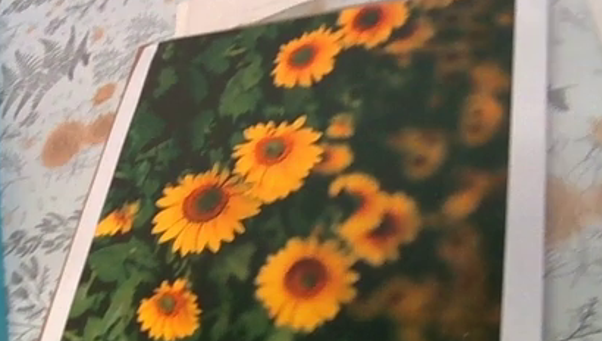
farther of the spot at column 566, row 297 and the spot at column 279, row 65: the spot at column 279, row 65
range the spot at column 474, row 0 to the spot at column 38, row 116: 14.4 inches
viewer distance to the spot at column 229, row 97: 17.7 inches
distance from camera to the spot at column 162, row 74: 19.2 inches
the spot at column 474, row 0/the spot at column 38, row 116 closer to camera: the spot at column 474, row 0
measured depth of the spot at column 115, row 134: 18.6 inches
